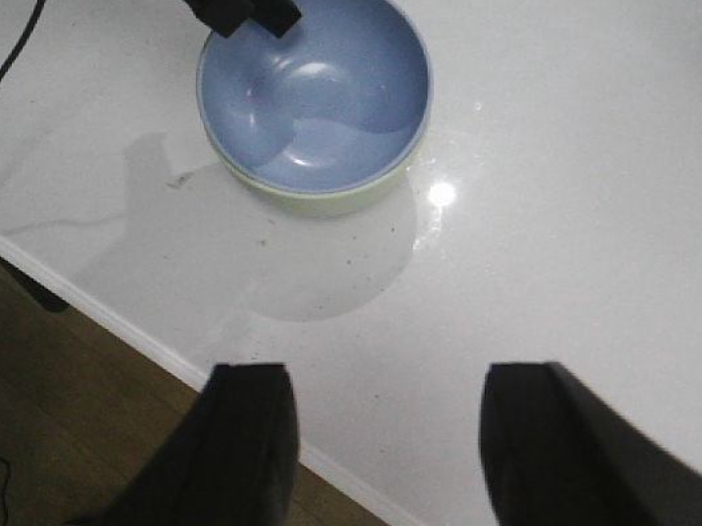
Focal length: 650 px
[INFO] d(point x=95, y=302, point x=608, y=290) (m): 0.311
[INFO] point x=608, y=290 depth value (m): 0.395
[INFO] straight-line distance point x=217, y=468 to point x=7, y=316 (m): 1.277
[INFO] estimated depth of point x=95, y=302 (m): 0.406
